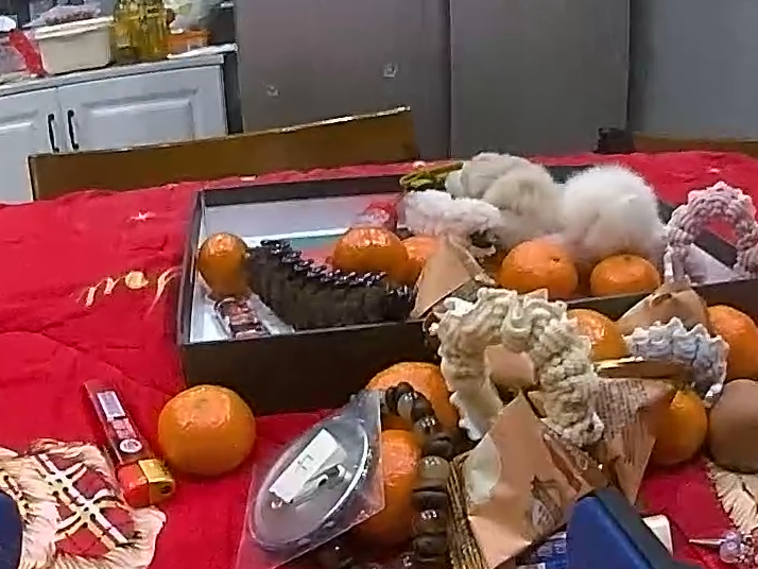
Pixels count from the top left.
Does the red stick packet near <122, 441> fall inside the right half of the frame?
=> No
Suppose another picture is butted against this photo's right edge. Is the red stick packet near <122, 441> nearer that shared border than the opposite edge?
=> No
